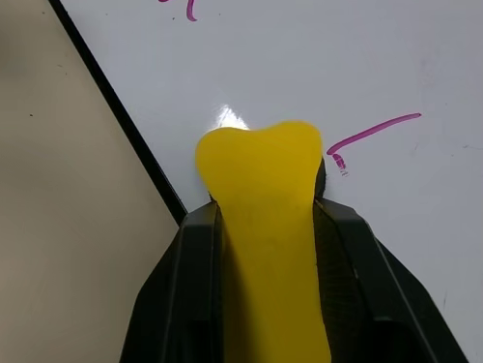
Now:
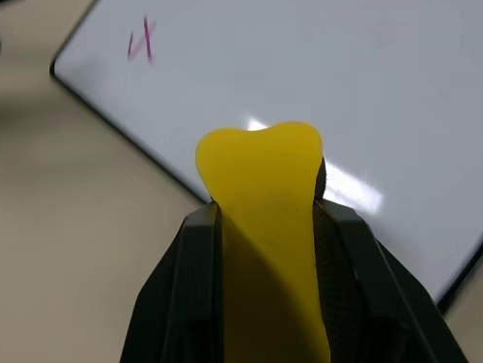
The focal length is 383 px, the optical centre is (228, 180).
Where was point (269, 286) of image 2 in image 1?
moved
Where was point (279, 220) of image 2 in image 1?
moved
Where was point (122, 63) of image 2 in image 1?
[146, 3]
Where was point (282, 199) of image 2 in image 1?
moved
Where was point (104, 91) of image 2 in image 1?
[107, 31]
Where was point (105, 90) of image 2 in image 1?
[109, 30]
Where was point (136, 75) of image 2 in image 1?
[161, 28]
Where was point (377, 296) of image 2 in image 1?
on the gripper
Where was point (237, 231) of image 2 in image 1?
moved
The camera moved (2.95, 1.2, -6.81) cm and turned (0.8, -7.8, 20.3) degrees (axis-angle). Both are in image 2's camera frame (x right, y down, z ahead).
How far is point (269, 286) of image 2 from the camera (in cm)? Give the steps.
Same point in image 1: it moved, so can't triangulate
Depth ≈ 9.1 cm
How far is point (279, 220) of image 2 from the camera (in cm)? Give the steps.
Same point in image 1: it moved, so can't triangulate
Depth ≈ 9.4 cm
